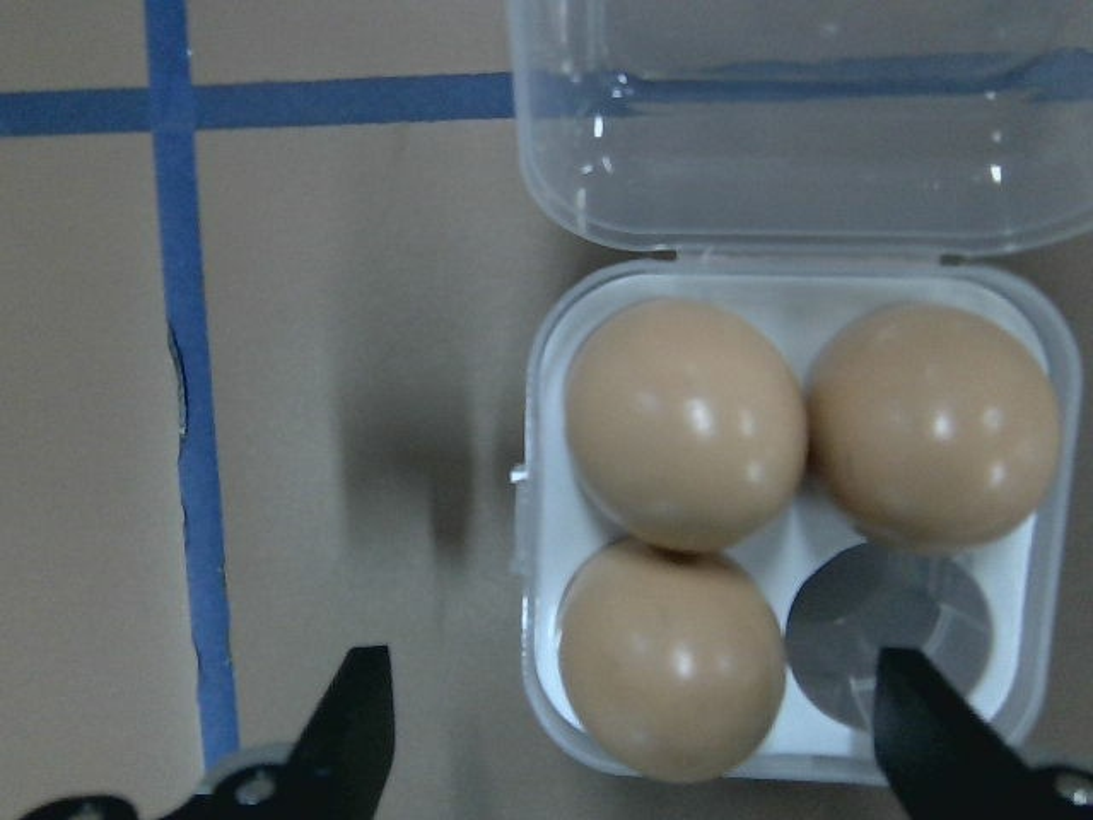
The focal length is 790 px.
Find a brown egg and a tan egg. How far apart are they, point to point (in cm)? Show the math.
Brown egg: at (673, 661), depth ≈ 13.3 cm
Tan egg: at (685, 405), depth ≈ 12.4 cm
Gap in the image plane ≈ 4.3 cm
Depth gap = 13.3 - 12.4 = 0.9 cm
Straight-line distance = sqrt(gap in the image plane^2 + depth gap^2) = sqrt(4.3^2 + 0.9^2) = 4.4 cm
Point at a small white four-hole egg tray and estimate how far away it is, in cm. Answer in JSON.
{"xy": [794, 303], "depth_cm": 14.3}
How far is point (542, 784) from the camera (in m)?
0.20
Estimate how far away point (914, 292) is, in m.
0.14
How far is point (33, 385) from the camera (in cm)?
19.5
